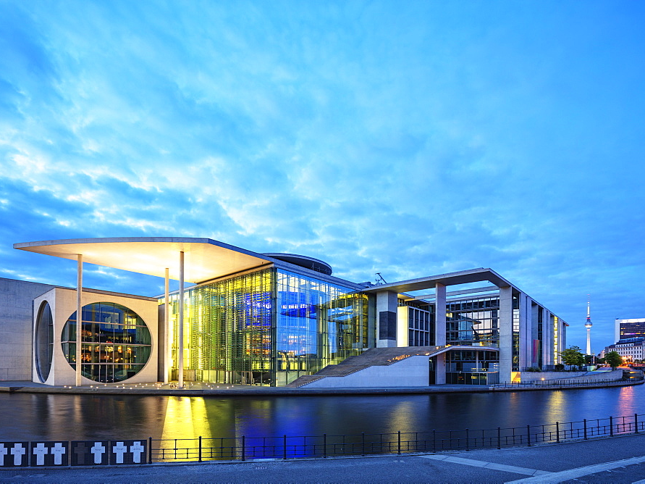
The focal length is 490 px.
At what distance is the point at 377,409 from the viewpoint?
31.7m

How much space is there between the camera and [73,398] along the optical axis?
38654 millimetres

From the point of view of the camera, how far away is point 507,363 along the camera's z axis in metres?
60.2

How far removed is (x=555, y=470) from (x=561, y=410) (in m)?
23.3

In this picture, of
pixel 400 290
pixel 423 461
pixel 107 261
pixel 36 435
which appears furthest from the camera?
pixel 400 290

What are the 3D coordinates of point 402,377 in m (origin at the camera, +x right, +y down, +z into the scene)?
(8.63, 14.71, 52.53)

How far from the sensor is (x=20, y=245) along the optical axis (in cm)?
4531

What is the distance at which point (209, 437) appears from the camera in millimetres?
19578

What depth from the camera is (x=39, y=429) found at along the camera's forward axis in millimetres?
21645

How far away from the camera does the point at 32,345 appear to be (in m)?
58.1

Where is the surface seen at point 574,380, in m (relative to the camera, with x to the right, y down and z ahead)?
(34.36, 18.94, 65.88)

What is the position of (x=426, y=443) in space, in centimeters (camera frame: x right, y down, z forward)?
(414, 804, 1939)

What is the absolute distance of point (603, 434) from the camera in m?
22.6

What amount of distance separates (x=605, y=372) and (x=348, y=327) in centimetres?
4696

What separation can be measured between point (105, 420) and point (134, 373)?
34.3 m

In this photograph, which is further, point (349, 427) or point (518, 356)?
point (518, 356)

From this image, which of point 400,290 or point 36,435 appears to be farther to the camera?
point 400,290

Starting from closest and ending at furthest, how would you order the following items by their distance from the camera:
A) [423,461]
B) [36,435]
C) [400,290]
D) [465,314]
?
[423,461] < [36,435] < [400,290] < [465,314]

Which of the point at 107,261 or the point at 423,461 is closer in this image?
the point at 423,461

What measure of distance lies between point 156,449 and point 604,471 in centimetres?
1415

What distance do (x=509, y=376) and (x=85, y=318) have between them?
49.9 meters

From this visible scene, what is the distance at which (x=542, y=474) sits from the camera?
41.9 ft

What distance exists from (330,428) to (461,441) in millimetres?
6295
